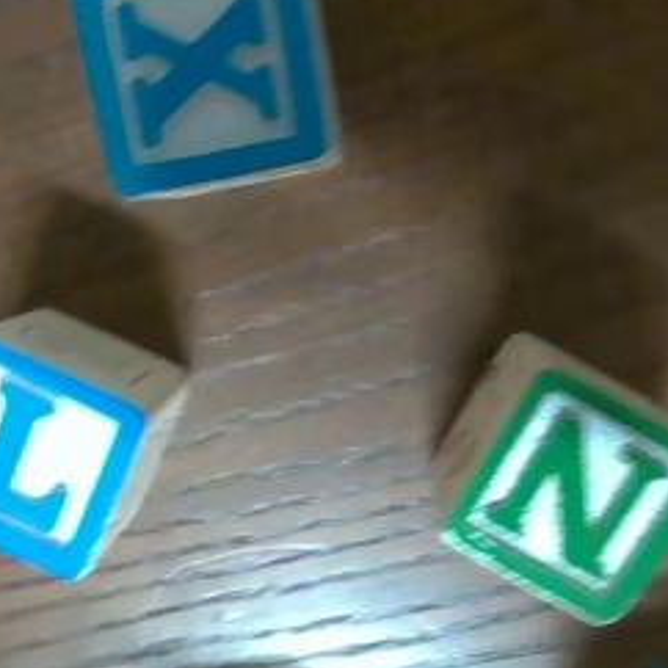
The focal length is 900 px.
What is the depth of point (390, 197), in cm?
14.8
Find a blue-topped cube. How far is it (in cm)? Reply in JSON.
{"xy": [197, 6], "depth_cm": 11.5}
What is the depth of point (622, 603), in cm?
12.9
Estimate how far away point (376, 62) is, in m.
0.143
